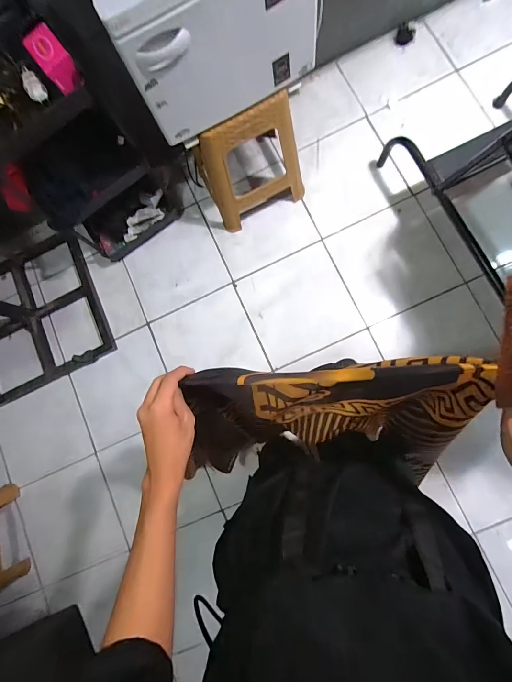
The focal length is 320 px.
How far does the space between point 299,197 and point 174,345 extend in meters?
0.791

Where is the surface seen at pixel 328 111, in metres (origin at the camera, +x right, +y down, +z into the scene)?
(0.310, -0.977, 1.376)

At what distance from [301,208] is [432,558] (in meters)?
1.249

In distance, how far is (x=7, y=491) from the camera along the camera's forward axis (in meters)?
1.284

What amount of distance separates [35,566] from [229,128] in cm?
176.2

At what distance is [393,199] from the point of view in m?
1.279

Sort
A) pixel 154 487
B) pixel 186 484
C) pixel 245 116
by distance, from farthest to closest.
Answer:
pixel 186 484 > pixel 245 116 > pixel 154 487

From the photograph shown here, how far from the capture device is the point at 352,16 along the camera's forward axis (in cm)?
127.7

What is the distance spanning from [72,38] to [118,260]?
718 millimetres

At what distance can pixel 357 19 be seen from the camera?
128.6 centimetres

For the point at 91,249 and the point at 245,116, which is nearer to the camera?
the point at 245,116

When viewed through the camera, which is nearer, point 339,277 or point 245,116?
point 245,116

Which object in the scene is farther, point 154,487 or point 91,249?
point 91,249

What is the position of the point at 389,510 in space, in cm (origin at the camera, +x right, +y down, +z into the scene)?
(15.7, 19.9, 38.1)

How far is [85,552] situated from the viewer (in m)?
1.313

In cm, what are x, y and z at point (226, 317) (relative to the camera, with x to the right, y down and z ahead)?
(-12.1, -9.5, 132.8)

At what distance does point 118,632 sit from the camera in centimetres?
30.3

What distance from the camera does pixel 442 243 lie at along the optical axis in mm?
1252

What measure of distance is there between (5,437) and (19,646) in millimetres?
761

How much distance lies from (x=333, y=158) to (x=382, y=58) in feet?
1.520

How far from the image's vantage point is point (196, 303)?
4.395ft

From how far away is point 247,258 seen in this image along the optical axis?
1344 mm

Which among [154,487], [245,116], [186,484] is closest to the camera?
[154,487]
